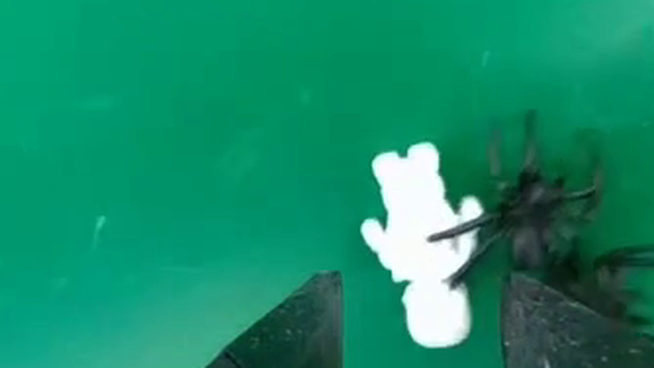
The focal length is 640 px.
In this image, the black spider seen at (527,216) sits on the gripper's right.
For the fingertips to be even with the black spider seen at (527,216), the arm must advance 0.8 cm.
